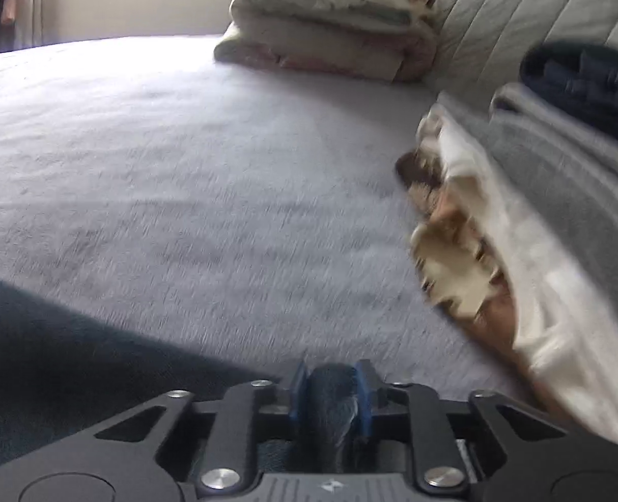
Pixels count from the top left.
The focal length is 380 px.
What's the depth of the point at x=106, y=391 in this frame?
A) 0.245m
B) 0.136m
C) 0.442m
B) 0.136m

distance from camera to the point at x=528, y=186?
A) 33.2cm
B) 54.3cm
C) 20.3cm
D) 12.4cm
C) 20.3cm

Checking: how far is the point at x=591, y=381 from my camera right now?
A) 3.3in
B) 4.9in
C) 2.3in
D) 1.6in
B) 4.9in

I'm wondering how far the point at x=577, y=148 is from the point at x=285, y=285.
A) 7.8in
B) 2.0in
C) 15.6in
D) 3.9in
A) 7.8in

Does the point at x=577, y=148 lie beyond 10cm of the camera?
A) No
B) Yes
B) Yes

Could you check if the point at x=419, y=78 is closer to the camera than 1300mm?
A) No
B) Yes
B) Yes

